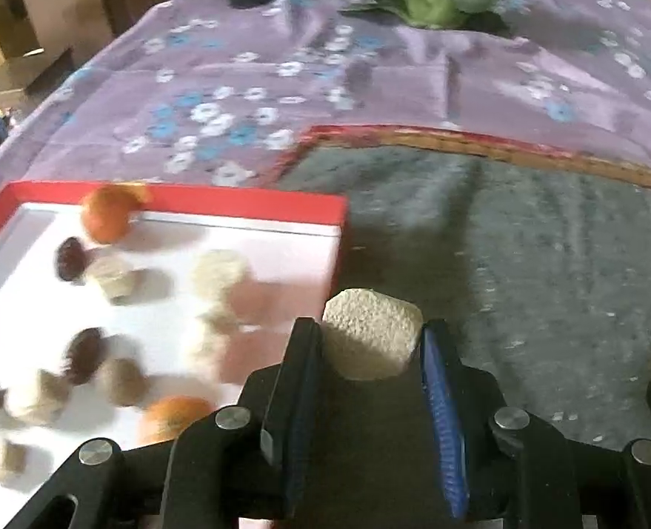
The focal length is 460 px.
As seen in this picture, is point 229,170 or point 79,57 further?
point 79,57

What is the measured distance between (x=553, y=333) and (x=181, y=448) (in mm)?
185

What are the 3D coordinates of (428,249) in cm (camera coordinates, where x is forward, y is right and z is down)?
(23.6, 5.4, -0.8)

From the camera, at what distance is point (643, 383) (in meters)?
0.18

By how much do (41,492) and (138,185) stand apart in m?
0.22

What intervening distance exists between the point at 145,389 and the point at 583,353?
0.21 meters

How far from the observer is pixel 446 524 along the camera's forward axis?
0.15m

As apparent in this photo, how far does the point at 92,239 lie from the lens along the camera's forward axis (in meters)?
0.24

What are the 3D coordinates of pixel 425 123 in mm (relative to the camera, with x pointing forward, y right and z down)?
(304, 70, -99)

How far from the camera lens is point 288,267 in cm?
23.3

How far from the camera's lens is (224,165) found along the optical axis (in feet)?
0.99

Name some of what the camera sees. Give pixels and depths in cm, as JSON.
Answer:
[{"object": "bedspread", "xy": [241, 90], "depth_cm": 35.8}]

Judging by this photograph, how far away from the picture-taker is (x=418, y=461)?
0.562 feet

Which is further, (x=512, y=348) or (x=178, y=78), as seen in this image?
(x=178, y=78)

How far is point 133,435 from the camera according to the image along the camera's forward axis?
0.18 metres

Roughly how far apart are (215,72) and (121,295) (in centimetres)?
24.9

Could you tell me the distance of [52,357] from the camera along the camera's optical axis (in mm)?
208
